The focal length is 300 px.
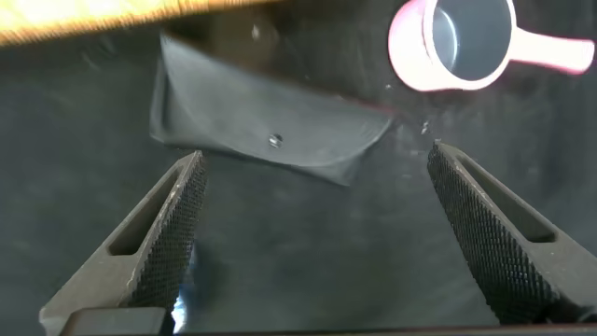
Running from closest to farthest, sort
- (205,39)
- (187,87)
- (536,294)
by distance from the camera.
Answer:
(536,294) < (187,87) < (205,39)

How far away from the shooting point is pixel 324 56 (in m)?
0.250

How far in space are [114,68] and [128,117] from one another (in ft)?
0.110

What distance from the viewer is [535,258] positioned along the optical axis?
2.74 inches

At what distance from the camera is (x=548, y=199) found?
0.351 metres

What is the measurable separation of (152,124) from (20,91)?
0.262ft

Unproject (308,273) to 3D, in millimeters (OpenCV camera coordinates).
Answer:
(14, 94, 267)

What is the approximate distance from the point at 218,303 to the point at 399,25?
274 mm

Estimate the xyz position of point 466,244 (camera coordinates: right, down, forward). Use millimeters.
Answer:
(55, 25, 95)

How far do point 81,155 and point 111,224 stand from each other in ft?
0.171

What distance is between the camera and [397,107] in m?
0.278

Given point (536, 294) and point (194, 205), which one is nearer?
point (536, 294)

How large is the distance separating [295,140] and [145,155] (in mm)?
108

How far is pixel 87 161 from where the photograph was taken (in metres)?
0.206

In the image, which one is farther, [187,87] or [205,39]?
[205,39]

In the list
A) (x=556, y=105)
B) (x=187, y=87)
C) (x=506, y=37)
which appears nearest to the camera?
(x=187, y=87)

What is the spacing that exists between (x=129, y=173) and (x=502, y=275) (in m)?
0.221

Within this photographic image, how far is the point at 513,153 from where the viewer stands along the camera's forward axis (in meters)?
0.328

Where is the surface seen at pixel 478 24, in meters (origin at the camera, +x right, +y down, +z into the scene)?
(0.159, -0.122, 0.255)

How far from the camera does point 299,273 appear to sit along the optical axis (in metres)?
0.264

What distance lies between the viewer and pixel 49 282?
0.678ft

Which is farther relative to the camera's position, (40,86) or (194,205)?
(40,86)

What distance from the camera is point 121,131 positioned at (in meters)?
0.210
